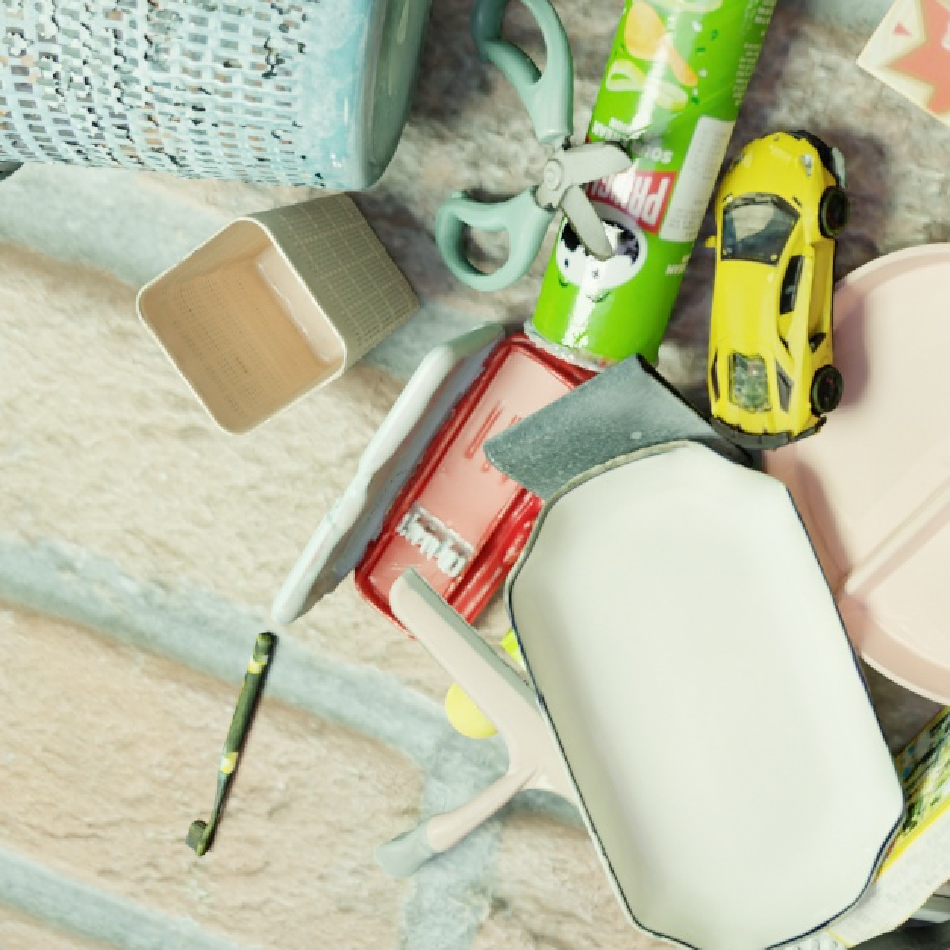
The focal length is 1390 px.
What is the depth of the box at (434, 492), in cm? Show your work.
Opposite edges: (271, 616), (595, 372)
True span parallel to the image plane ≈ 22.0 cm
Apparent span = √((595 - 271)² + (616 - 372)²) = 406 px
Distance from the camera = focal length · true span / apparent span = 1390 · 22.0 / 406 = 75.3 cm
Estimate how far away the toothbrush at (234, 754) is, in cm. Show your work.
Opposite edges: (272, 633), (194, 854)
True span parallel to the image plane ≈ 15.3 cm
Apparent span = √((272 - 194)² + (854 - 633)²) = 234 px
Distance from the camera = focal length · true span / apparent span = 1390 · 15.3 / 234 = 90.9 cm
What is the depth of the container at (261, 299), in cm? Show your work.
Opposite edges: (180, 374), (376, 234)
True span parallel to the image plane ≈ 12.6 cm
Apparent span = √((376 - 180)² + (374 - 234)²) = 241 px
Distance from the camera = focal length · true span / apparent span = 1390 · 12.6 / 241 = 72.7 cm
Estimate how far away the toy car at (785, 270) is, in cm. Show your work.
Opposite edges: (779, 131), (769, 449)
True span parallel to the image plane ≈ 15.6 cm
Apparent span = √((779 - 769)² + (449 - 131)²) = 318 px
Distance from the camera = focal length · true span / apparent span = 1390 · 15.6 / 318 = 68.2 cm
